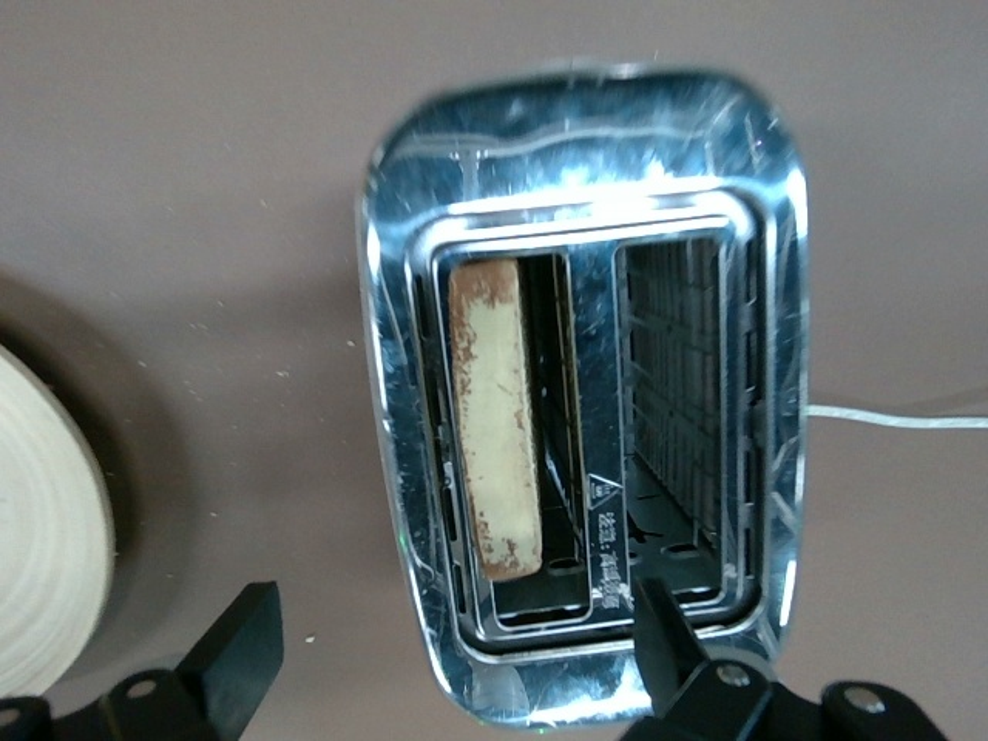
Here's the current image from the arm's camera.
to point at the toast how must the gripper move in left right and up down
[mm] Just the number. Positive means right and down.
(+10, -39)
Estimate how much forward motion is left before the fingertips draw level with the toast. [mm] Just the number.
47
